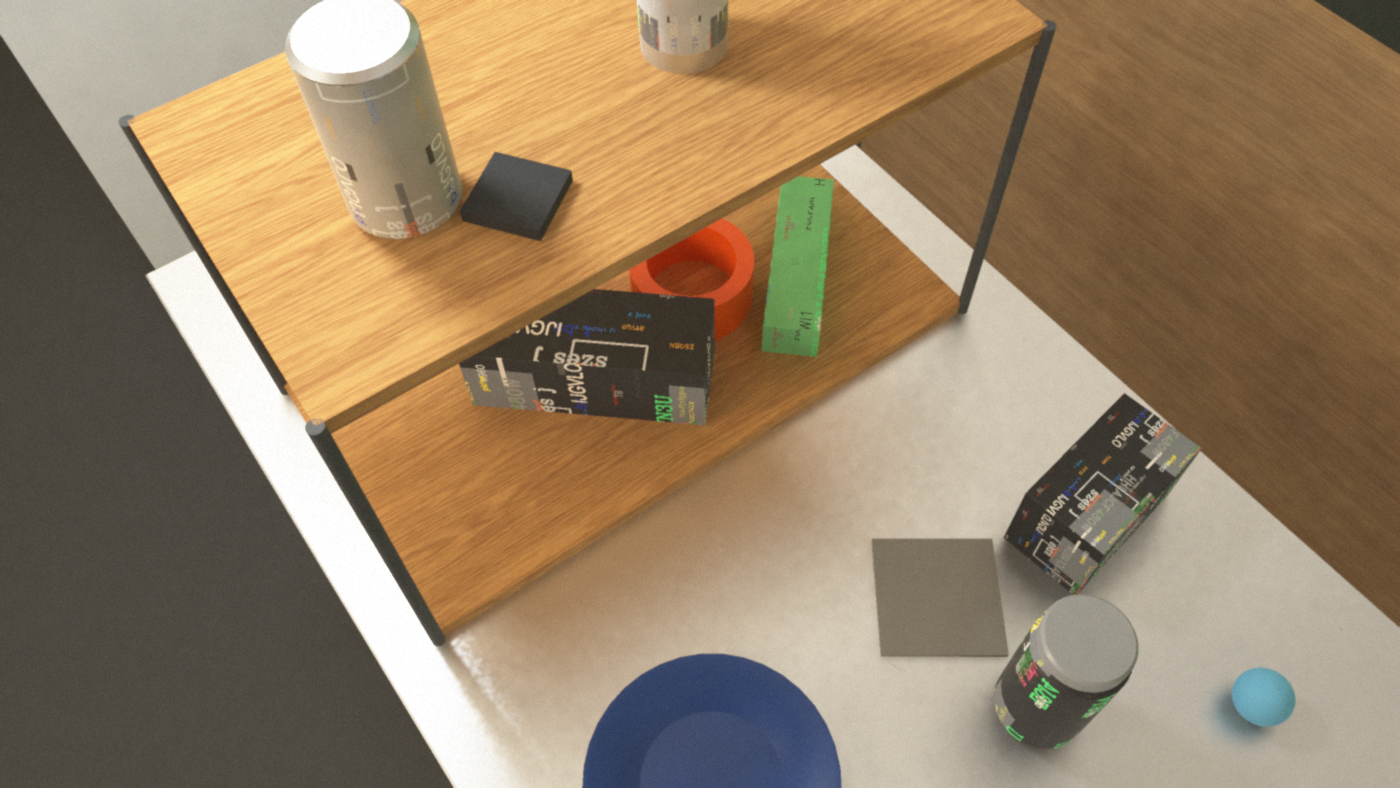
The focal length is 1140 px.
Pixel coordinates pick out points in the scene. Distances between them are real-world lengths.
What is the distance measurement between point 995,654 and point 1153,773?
0.129m

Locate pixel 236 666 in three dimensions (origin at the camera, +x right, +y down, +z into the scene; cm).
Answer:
(-67.4, 39.6, 165.0)

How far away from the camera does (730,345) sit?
0.965 meters

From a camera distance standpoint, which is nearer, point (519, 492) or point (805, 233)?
point (519, 492)

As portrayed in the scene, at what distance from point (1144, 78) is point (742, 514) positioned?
65.1 cm

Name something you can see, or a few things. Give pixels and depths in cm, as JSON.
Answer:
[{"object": "box", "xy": [605, 359], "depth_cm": 87.0}, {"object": "can", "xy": [377, 114], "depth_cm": 56.5}]

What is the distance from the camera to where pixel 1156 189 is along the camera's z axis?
122.8cm

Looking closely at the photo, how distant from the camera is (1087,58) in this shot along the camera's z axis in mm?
1212

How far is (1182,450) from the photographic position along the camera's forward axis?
833 millimetres

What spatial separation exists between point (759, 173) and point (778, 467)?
311 mm

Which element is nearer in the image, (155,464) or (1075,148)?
(1075,148)

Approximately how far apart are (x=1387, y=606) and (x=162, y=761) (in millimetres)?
1569

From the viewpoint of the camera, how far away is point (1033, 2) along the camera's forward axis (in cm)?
123.4

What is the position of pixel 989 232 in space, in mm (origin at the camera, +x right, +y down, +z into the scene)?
(230, -129, 904)

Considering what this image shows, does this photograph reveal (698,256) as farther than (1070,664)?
Yes

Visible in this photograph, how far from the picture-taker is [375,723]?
5.260ft

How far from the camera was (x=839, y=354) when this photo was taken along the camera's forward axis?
3.147ft

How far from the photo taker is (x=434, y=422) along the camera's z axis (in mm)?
928
